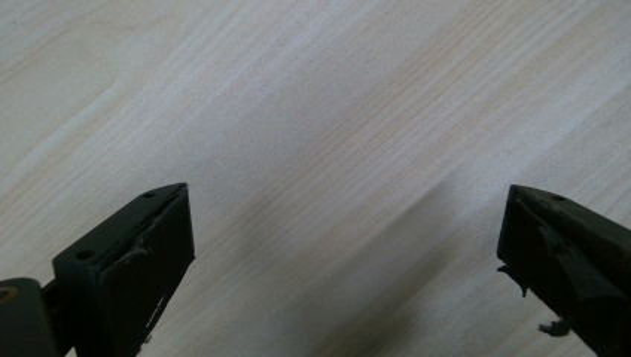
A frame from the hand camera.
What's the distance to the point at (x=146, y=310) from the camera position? The depth is 6.9 cm.
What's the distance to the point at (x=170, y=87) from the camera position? The depth is 12.3 cm.
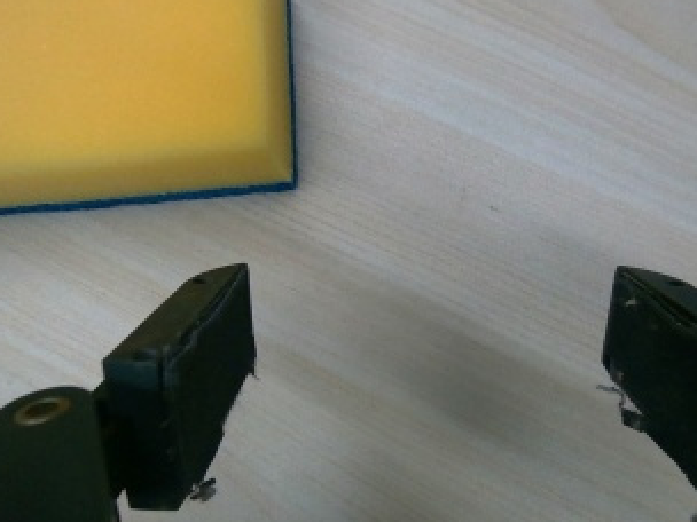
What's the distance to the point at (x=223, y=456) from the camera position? The depth is 14.2 cm.
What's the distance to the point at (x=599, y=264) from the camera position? The depth is 13.9 cm.
